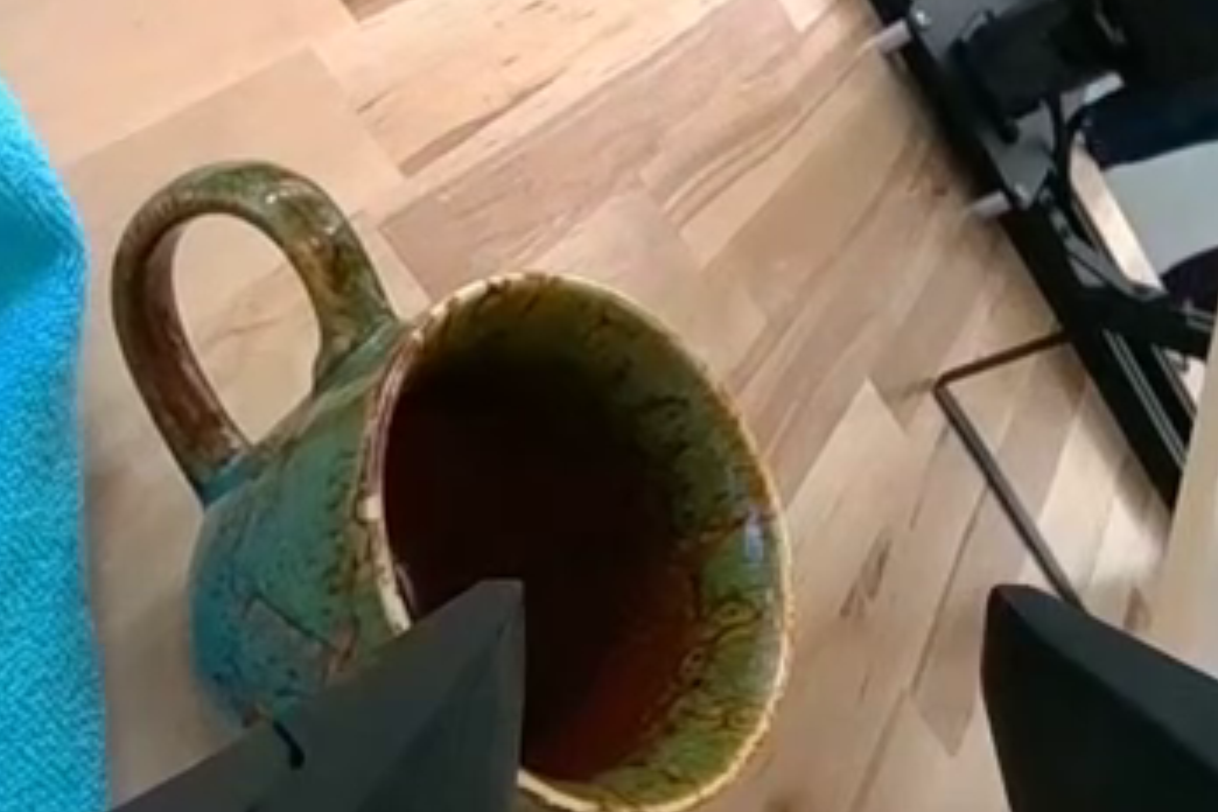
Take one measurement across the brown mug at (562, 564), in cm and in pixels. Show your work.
Real size ≈ 14.2 cm
Edge pixels: (147, 407), (788, 650)
Apparent size = sqrt((788 - 147)^2 + (650 - 407)^2) = 686 px
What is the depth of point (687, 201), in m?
0.445
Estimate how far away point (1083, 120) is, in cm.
65.4
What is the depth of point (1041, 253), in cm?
65.6
